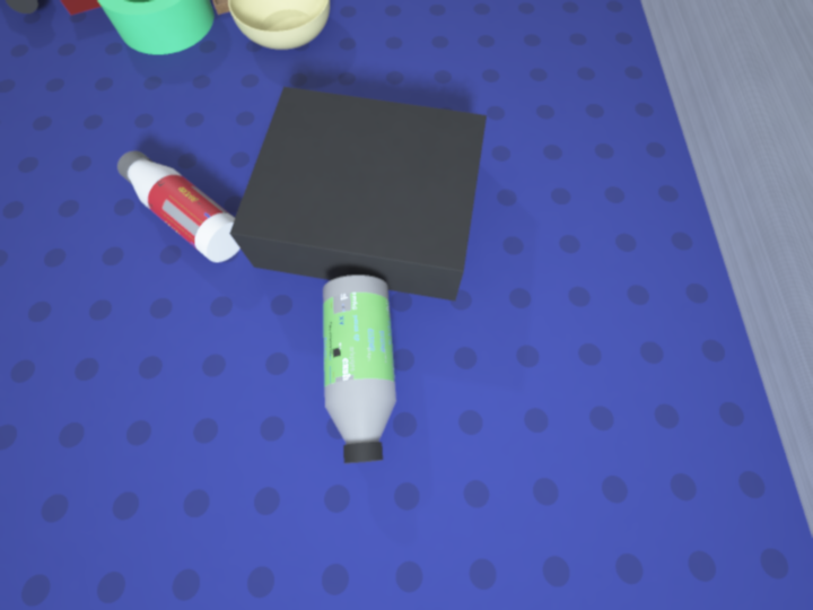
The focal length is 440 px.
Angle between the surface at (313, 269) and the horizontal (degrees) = 90
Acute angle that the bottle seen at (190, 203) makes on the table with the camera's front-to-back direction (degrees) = 51
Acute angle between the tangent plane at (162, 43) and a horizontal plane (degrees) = 90
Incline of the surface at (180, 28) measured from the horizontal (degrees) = 90
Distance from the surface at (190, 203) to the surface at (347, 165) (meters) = 0.147
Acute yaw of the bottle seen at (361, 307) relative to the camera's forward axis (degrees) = 5
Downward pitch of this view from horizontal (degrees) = 69
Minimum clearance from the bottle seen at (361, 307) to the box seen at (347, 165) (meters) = 0.008
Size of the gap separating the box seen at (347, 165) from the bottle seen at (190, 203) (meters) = 0.012
